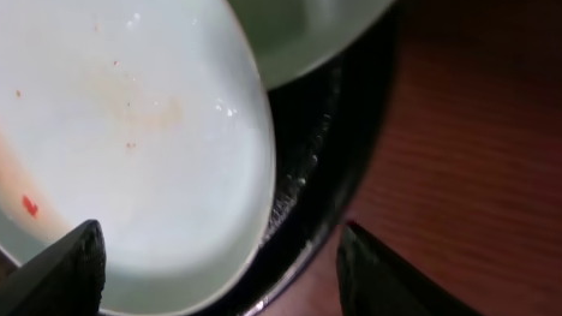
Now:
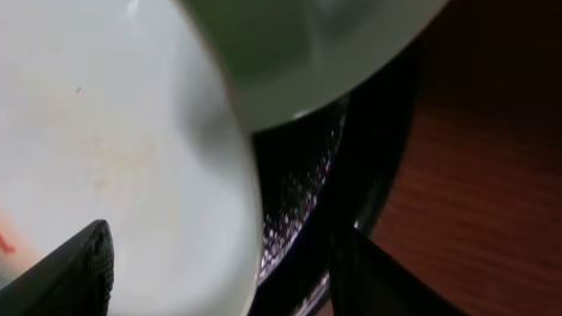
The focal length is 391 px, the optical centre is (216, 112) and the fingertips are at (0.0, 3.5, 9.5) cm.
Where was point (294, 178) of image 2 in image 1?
[294, 140]
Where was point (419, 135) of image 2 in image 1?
[400, 98]
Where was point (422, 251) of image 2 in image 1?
[406, 201]
